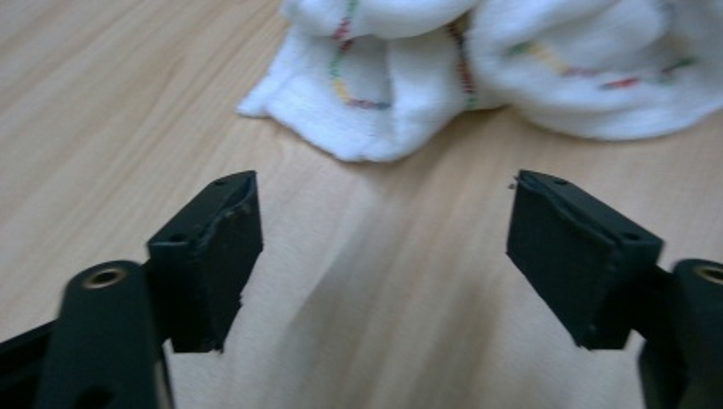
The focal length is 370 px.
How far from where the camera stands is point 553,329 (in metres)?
0.109

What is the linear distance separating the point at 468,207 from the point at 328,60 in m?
0.084

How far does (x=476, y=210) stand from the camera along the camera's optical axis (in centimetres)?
12.8

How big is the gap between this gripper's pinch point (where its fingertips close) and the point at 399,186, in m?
0.026

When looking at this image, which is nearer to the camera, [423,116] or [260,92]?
[423,116]

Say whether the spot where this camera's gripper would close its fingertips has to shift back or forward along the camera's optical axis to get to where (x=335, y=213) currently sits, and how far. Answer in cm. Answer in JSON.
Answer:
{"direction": "forward", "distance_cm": 2.0}

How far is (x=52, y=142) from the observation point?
16.1 cm

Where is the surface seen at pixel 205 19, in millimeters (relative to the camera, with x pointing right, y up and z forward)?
(-79, 94, 187)

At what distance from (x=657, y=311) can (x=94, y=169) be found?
18.9 cm

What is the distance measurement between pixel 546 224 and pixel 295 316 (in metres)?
0.078

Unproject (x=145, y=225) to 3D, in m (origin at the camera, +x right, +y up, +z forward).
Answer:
(-0.080, -0.008, 0.138)

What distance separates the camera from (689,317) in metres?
0.057

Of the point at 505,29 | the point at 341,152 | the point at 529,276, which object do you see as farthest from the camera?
the point at 341,152

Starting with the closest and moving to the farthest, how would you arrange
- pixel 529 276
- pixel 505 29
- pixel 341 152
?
pixel 529 276
pixel 505 29
pixel 341 152

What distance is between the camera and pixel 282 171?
0.143 metres

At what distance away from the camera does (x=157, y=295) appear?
0.234 feet

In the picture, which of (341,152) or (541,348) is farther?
(341,152)

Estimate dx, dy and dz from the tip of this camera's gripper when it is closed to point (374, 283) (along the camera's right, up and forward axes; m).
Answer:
(-0.006, -0.019, 0.008)

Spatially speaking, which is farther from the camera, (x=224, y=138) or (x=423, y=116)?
(x=224, y=138)

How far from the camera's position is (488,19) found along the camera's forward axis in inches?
4.64

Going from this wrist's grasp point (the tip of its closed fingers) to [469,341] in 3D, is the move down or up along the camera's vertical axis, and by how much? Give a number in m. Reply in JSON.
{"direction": "down", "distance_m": 0.035}

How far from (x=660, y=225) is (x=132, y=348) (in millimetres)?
148

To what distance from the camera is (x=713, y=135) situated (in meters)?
0.132

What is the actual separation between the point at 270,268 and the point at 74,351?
7.5cm

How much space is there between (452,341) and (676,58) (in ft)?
0.445

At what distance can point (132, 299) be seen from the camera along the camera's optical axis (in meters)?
0.062

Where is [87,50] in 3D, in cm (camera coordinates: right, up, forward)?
(-13.8, 7.8, 18.6)
